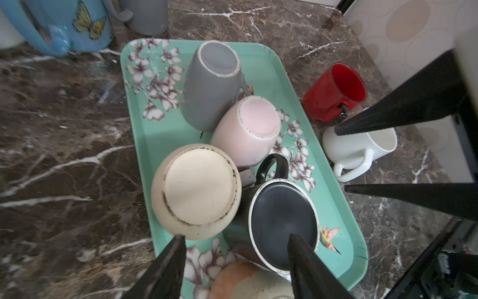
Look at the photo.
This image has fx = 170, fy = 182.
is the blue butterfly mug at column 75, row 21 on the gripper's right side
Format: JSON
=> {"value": false}
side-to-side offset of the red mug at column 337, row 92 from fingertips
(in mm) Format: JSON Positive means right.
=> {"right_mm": 179}
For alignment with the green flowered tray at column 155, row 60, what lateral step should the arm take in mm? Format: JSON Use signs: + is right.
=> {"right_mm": -140}
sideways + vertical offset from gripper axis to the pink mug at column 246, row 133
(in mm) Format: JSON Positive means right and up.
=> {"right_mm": 10, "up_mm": 23}
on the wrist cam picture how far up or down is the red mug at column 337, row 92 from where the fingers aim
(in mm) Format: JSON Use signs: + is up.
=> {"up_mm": 38}
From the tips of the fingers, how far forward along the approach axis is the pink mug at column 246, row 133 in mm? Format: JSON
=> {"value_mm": 101}
